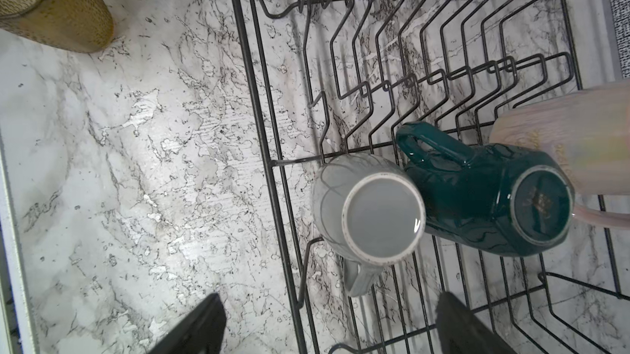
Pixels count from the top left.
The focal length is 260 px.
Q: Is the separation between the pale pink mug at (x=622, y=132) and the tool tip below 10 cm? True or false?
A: False
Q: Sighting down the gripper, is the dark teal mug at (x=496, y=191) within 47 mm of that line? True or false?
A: False
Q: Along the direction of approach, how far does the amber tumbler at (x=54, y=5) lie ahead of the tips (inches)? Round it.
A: About 5 in along the axis.
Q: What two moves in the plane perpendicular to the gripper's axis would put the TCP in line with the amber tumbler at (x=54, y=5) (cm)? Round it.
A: The in-plane displacement from the gripper axis to the amber tumbler at (x=54, y=5) amounts to 19 cm left and 10 cm up.
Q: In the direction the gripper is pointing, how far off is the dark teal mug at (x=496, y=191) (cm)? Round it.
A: The dark teal mug at (x=496, y=191): 8 cm.
